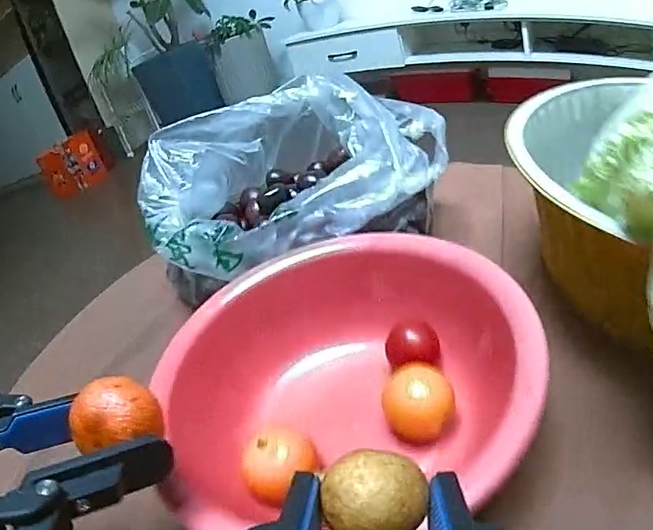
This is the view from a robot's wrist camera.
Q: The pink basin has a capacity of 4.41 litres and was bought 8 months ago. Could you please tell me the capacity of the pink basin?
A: 4.41 litres
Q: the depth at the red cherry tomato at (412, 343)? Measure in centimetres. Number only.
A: 25.5
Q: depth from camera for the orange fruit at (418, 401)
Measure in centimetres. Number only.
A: 22.0
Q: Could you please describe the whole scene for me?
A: A round table with a brown cover holds a basin with some fruit in it, a plastic bag of dark round fruit, and a large metallic bowl with something leafy and green. Two grippers reach in from the edges, each with a round item at its jaws. Behind the table are potted plants and a white cabinet.
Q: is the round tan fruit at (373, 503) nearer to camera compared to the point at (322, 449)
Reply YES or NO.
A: YES
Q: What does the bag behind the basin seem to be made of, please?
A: It seems to be made of thin, translucent plastic.
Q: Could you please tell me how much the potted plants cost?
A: Sorry, the photo can't show that.
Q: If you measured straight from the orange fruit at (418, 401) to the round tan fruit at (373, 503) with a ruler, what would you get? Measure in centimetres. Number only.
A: 12.4
